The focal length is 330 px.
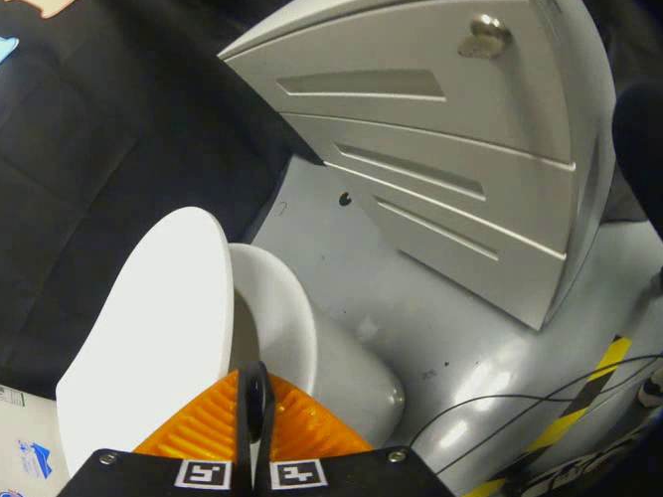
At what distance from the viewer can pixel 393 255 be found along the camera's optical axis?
66.5cm

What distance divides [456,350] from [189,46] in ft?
4.030

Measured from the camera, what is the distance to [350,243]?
0.753 meters

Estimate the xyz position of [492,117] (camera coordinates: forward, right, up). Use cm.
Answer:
(17.5, 10.8, 9.1)

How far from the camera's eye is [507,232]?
10.98 inches

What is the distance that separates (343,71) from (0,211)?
0.952m

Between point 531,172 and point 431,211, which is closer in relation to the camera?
point 531,172

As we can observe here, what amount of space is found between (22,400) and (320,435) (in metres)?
0.534

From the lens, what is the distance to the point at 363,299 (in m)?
0.652

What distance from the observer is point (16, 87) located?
0.470 metres

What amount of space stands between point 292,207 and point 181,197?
358 millimetres

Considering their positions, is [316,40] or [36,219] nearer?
[316,40]

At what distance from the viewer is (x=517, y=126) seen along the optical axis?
16.5 cm

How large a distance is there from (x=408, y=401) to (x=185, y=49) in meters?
1.265

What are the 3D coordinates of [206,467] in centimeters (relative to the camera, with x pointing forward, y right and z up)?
(6.2, -2.8, -6.7)

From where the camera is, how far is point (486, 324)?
1.572ft

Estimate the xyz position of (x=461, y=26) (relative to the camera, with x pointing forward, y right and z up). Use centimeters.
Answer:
(11.9, 7.7, 12.5)

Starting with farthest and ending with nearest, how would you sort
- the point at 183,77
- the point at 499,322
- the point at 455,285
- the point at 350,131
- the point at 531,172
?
the point at 183,77, the point at 455,285, the point at 499,322, the point at 350,131, the point at 531,172

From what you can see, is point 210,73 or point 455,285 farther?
point 210,73

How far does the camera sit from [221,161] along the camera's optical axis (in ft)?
3.344

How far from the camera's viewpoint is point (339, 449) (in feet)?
0.276

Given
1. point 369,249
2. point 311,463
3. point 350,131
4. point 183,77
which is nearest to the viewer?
point 311,463

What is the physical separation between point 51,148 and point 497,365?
1.163 m
